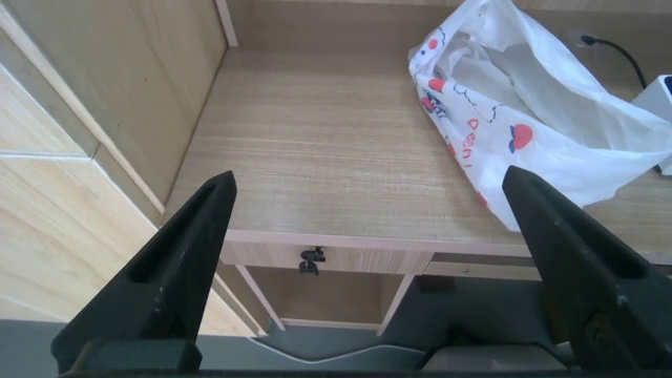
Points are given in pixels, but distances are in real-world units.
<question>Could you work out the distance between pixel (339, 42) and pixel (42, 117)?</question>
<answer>Looks like 414 millimetres.</answer>
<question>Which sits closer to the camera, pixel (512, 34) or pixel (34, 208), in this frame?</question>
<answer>pixel (34, 208)</answer>
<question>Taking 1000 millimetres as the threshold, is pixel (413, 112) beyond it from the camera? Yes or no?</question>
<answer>no</answer>
